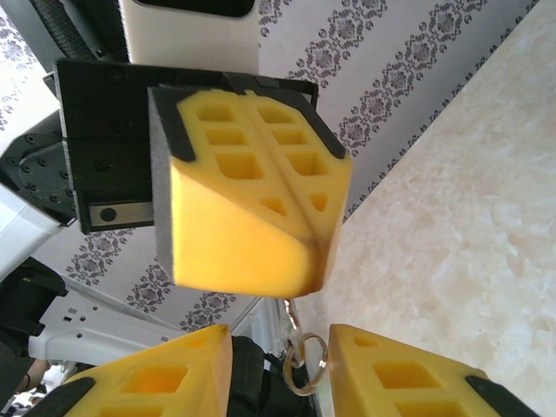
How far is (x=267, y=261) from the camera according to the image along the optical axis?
0.074 metres

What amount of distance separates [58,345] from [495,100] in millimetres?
633

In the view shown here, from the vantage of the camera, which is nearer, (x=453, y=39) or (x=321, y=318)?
(x=321, y=318)

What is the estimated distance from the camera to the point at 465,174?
457 millimetres

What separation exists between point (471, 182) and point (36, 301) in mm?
534

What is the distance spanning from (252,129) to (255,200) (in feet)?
0.094

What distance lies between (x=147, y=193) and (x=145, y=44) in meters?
0.055

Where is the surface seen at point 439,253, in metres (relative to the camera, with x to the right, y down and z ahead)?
(0.199, 0.051, 0.419)

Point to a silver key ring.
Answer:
(301, 360)

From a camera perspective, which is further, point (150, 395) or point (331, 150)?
point (331, 150)

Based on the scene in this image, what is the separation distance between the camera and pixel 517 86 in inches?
18.28

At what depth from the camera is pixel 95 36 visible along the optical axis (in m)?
0.161

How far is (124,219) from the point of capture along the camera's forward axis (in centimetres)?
13.9

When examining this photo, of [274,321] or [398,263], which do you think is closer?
[398,263]

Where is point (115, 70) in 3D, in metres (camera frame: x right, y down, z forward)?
(-0.052, -0.045, 0.108)

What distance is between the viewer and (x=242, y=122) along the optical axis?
0.096 m

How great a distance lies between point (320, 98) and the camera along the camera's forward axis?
62.3cm

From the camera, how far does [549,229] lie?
32.6cm
